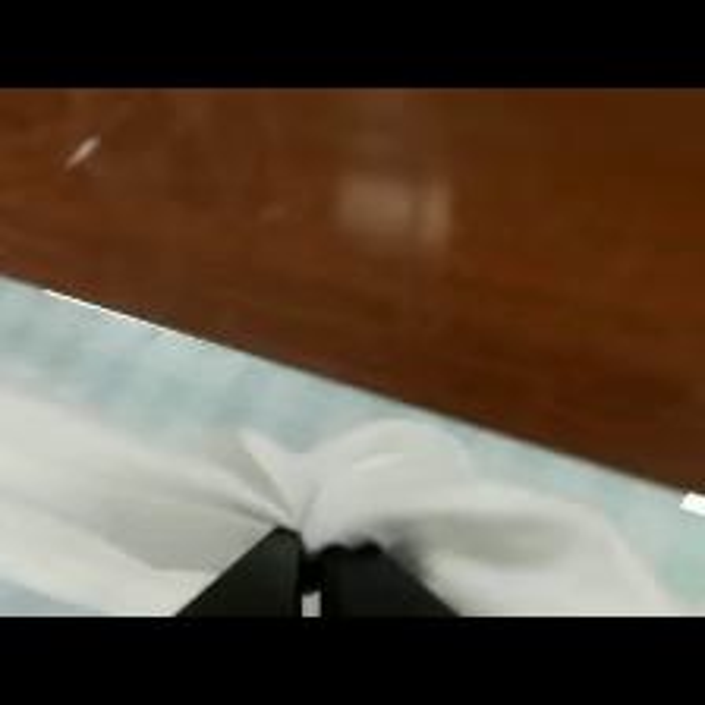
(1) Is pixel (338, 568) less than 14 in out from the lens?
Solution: Yes.
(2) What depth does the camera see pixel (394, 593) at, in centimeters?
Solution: 14.0 cm.
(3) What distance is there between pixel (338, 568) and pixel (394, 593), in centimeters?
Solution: 2.3 cm.
